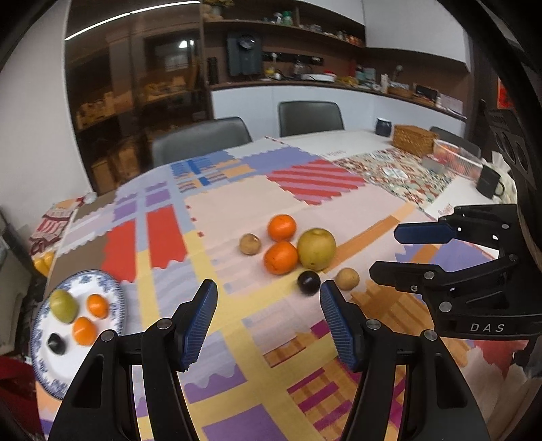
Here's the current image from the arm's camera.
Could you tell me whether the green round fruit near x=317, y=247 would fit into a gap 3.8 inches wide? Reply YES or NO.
YES
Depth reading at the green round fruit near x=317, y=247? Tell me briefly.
8.8 inches or so.
